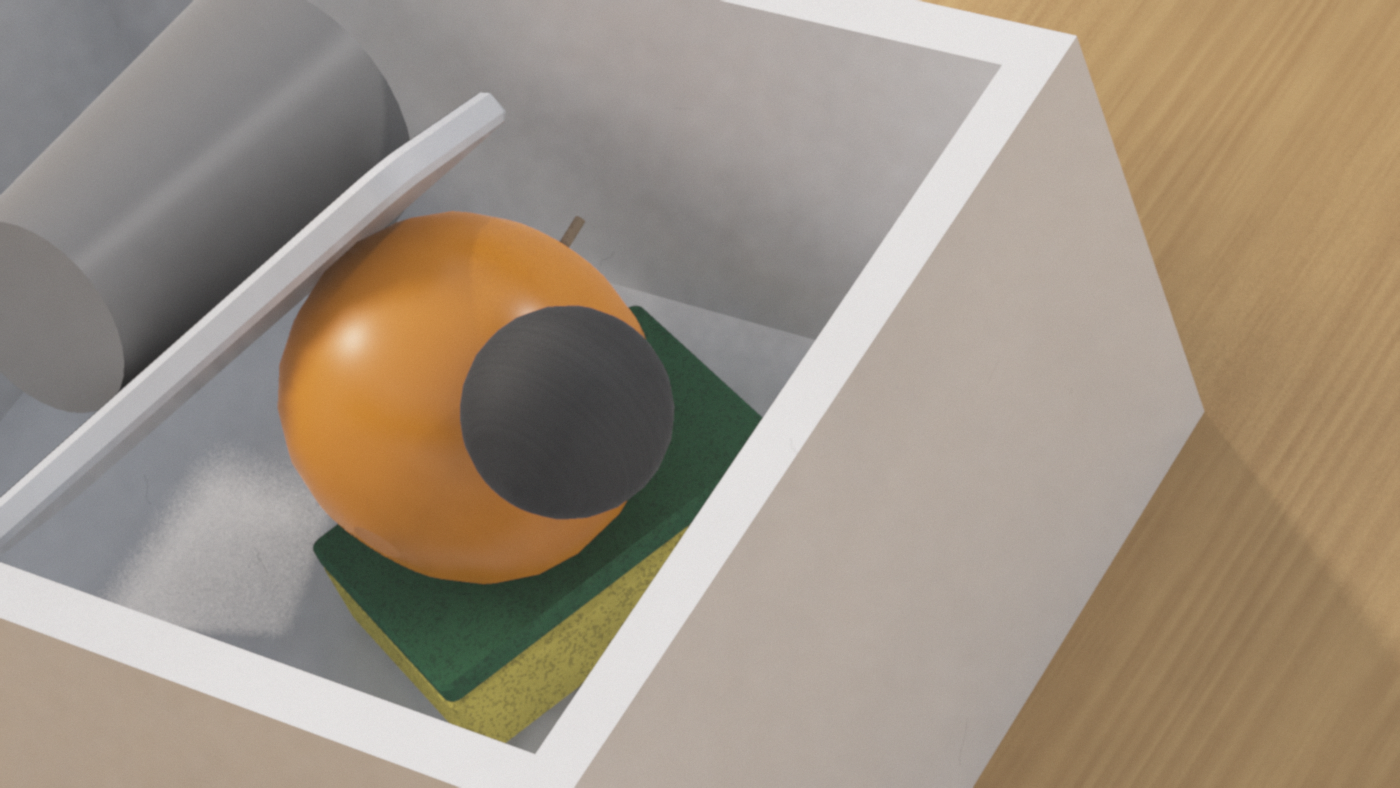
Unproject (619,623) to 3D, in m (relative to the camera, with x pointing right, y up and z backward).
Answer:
(-0.018, -0.050, -0.924)

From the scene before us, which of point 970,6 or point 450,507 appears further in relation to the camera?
point 970,6

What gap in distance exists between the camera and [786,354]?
97.5 centimetres

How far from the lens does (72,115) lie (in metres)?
1.036

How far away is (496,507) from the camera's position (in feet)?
2.847

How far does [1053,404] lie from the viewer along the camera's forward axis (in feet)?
2.862

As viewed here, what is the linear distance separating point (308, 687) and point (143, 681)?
0.130ft

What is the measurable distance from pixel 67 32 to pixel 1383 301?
0.327 metres

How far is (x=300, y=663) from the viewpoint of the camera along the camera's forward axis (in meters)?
0.959

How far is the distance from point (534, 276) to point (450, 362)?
2.7 centimetres

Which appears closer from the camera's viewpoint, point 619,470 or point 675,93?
point 619,470

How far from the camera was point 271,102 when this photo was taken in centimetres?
91.7

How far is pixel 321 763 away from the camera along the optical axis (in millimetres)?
797

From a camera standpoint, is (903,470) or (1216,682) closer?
(903,470)

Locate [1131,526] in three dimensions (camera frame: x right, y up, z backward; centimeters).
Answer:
(9.4, -2.9, -91.4)

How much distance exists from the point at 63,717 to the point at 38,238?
4.02 inches

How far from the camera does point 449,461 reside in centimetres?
86.2
